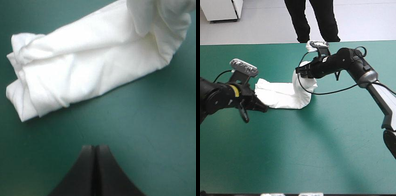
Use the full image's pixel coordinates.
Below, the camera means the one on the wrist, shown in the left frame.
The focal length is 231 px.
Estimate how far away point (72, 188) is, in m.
0.078
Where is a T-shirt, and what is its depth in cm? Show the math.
Location: (92, 65)
Opposite edges: (96, 10), (121, 85)
Size in pixels = √((121 - 96)² + (85 - 10)²) = 79 px
Physical size ≈ 13.1 cm
Distance = focal length × physical size / size in pixels = 231 × 13.1 / 79 = 38.3 cm
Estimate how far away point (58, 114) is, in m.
0.362
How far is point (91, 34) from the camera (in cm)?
35.5
